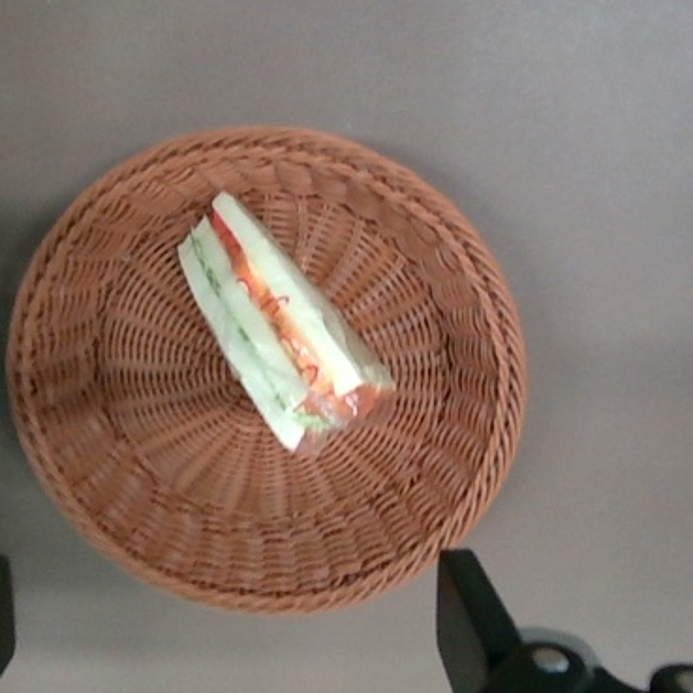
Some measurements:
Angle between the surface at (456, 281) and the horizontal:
64 deg
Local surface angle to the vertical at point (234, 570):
33 deg
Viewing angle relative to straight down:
18 deg
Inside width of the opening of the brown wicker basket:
27.3 centimetres
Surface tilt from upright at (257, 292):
44 deg
